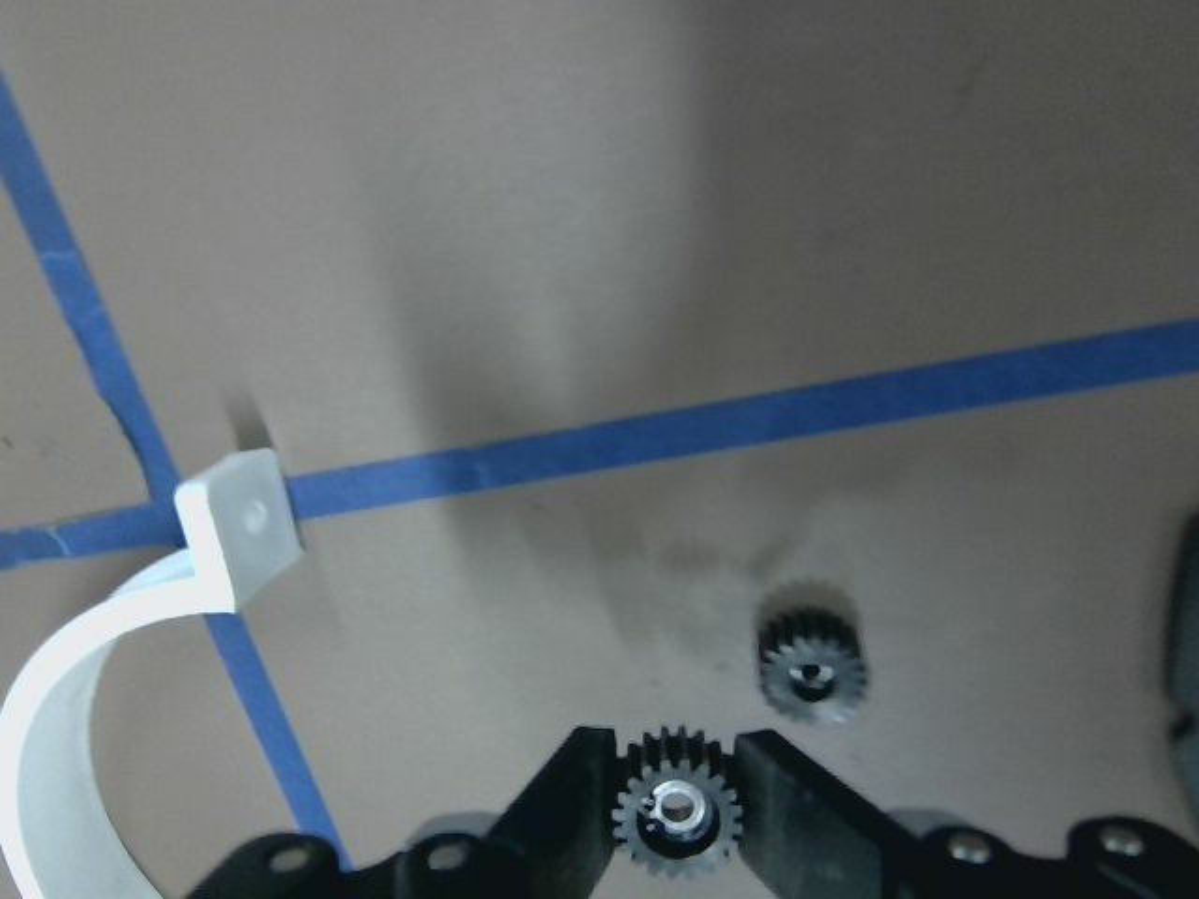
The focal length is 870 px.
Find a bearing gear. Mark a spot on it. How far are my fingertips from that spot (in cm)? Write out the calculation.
Where the fingertips would meet: pixel (671, 763), depth ≈ 16.0 cm
Bearing gear: pixel (810, 656), depth ≈ 17.7 cm
Forward = object depth - fingertip depth = 17.7 - 16.0 = 1.7 cm
Right of the fingertips ≈ 3.0 cm
Down from the fingertips ≈ -1.6 cm
Straight-line distance = sqrt(forward^2 + right^2 + down^2) = sqrt(1.7^2 + 3.0^2 + (-1.6)^2) = 3.8 cm
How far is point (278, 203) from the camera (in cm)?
15.9
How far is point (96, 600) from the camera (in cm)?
19.9
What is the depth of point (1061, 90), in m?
0.135
